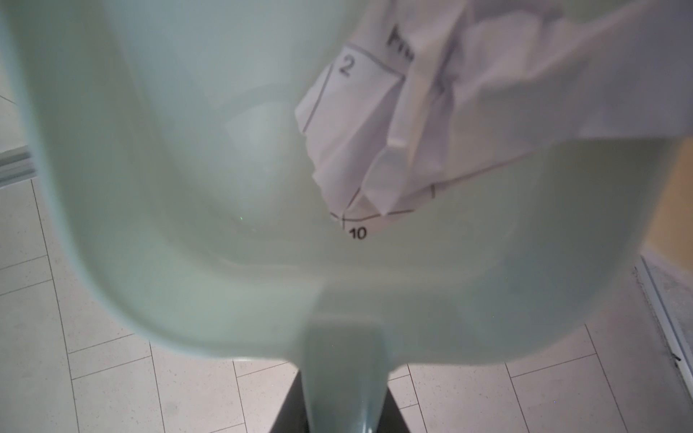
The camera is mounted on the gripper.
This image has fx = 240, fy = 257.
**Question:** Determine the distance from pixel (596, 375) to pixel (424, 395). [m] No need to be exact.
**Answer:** 0.22 m.

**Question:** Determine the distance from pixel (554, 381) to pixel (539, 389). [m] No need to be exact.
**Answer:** 0.02 m.

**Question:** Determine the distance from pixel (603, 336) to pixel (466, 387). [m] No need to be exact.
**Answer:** 0.19 m.

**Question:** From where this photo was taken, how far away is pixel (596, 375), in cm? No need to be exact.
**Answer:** 32 cm.

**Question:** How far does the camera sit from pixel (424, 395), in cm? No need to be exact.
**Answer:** 33 cm.

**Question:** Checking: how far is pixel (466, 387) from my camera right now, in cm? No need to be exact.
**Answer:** 33 cm.

